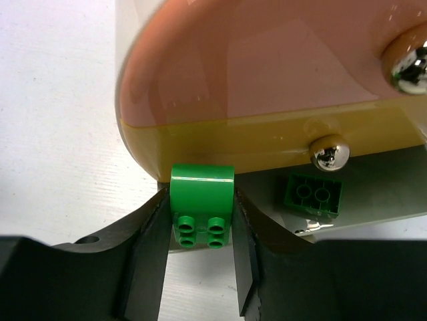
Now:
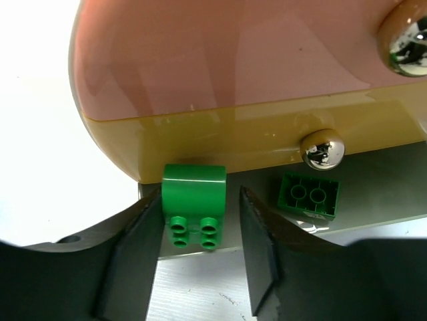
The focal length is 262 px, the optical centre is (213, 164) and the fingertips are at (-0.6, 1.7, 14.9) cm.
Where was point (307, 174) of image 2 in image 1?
[312, 174]
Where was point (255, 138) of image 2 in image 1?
[267, 141]
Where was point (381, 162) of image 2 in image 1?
[384, 164]
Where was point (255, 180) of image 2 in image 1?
[264, 180]
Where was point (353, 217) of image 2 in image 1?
[356, 214]
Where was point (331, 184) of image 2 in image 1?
[334, 184]
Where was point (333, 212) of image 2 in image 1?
[336, 211]
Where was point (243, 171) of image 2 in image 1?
[252, 172]
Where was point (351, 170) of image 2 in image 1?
[355, 171]
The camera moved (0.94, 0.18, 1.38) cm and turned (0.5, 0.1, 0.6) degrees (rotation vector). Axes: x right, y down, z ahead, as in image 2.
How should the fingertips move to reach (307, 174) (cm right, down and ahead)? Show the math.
Same point in image 1: (312, 174)
Lens distortion: small
Corrected for the turn = (312, 174) rotated by (-0.5, -0.1, -0.6) degrees = (312, 175)
Parallax in x = 312 - 307 = 5 px, too small to triangulate
Depth by eye ≈ 18.4 cm
Right of the camera = (x - centre x) × depth / focal length = (307 - 213) × 18.4 / 262 = 6.6 cm
Down from the camera = (y - centre y) × depth / focal length = (174 - 164) × 18.4 / 262 = 0.7 cm
Offset = (right, down, depth) - fingertips = (6.6, 0.7, 18.4) - (-0.6, 1.7, 14.9) = (7.2, -1.0, 3.5) cm
Would closing now pinch that exact spot? no
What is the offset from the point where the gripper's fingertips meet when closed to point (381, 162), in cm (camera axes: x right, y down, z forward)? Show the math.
Same point in image 1: (384, 164)
Lens distortion: small
Corrected for the turn = (384, 164) rotated by (-0.5, -0.1, -0.6) degrees = (383, 164)
Parallax in x = 383 - 381 = 2 px, too small to triangulate
Depth by eye ≈ 19.0 cm
Right of the camera = (x - centre x) × depth / focal length = (381 - 213) × 19.0 / 262 = 12.2 cm
Down from the camera = (y - centre y) × depth / focal length = (162 - 164) × 19.0 / 262 = -0.1 cm
Offset = (right, down, depth) - fingertips = (12.2, -0.1, 19.0) - (-0.6, 1.7, 14.9) = (12.8, -1.8, 4.1) cm
Would closing now pinch that exact spot? no
